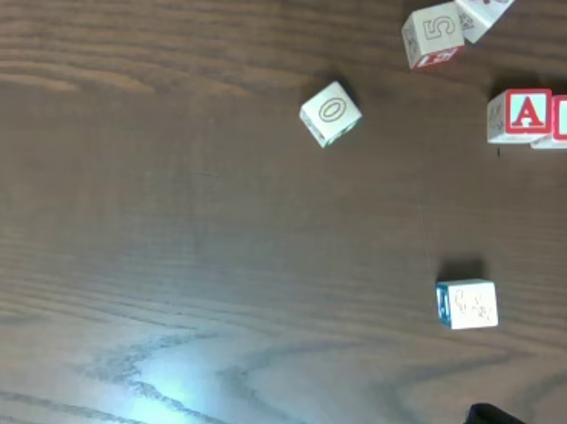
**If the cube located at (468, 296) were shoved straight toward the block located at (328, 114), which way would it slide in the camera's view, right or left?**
left

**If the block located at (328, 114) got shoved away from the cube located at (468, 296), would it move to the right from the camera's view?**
no

